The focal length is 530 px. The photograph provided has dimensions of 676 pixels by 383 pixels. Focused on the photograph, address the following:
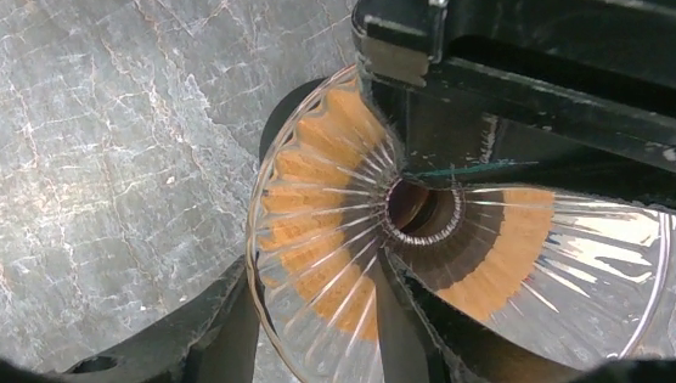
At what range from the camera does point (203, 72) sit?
291 mm

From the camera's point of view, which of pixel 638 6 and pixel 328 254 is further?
pixel 328 254

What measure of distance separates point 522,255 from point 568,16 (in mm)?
129

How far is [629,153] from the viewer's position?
0.265 feet

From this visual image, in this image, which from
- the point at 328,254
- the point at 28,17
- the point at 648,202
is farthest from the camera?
the point at 28,17

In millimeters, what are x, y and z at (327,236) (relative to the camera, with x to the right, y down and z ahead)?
(-3, 15, 169)

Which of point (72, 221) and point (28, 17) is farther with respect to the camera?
point (72, 221)

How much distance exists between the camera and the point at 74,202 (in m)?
0.289

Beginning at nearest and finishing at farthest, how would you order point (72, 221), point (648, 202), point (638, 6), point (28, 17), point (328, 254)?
point (638, 6), point (648, 202), point (328, 254), point (28, 17), point (72, 221)

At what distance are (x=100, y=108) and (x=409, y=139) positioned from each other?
8.36 inches

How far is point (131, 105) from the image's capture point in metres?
0.285

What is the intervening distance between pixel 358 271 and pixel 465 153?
63mm

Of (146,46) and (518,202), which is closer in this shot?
(518,202)

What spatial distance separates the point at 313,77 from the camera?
1.005 feet

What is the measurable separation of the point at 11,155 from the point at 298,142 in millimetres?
200

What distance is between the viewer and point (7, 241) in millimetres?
284

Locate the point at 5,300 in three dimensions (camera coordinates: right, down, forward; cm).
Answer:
(-18.9, 6.2, 29.0)

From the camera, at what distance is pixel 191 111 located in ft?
0.964

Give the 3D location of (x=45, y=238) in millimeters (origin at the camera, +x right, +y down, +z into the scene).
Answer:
(-164, 27, 289)

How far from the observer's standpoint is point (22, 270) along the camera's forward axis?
289 millimetres

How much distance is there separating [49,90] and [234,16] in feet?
0.347

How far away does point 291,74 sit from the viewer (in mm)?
303

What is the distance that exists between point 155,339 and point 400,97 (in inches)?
2.70
